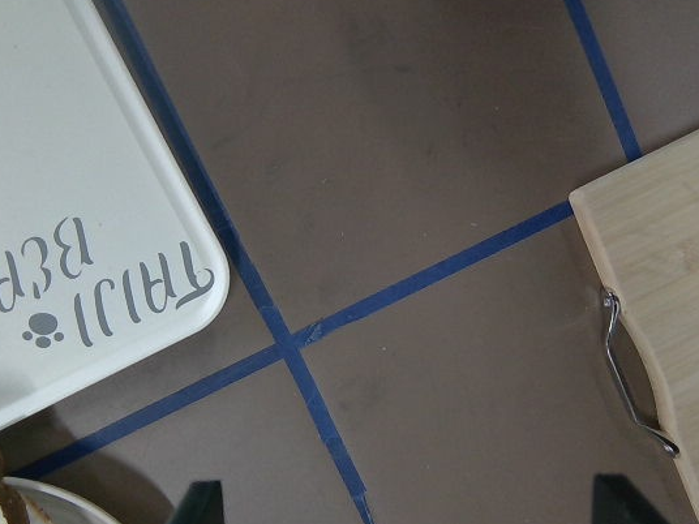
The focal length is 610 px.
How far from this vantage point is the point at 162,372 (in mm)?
347

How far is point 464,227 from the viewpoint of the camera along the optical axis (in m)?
0.357

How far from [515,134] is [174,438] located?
266 mm

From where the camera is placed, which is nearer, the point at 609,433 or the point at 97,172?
the point at 97,172

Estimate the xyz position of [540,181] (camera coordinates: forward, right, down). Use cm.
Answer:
(35.9, 11.3, -4.8)

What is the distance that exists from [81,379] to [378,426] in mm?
171

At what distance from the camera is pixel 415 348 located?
361mm

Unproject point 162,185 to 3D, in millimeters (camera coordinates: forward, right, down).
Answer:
(335, -103, -42)

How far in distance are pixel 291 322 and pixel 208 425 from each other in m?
0.077

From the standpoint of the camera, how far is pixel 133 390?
1.135 ft

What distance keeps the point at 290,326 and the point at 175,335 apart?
64 mm

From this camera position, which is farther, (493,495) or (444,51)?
(493,495)

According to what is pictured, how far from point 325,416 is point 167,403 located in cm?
9.1

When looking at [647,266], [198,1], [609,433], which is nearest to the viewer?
[198,1]

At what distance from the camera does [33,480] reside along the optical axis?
0.346 meters

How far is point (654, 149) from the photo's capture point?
1.197 ft

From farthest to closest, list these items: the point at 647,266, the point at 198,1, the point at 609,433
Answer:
the point at 609,433 → the point at 647,266 → the point at 198,1

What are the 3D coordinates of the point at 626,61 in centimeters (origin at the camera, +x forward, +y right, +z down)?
(35.8, 16.4, -11.9)

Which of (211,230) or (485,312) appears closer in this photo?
(211,230)

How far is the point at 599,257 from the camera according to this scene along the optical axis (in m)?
0.355

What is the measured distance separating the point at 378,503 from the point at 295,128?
9.02 inches

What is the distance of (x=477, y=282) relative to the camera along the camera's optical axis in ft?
1.185

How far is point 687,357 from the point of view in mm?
361
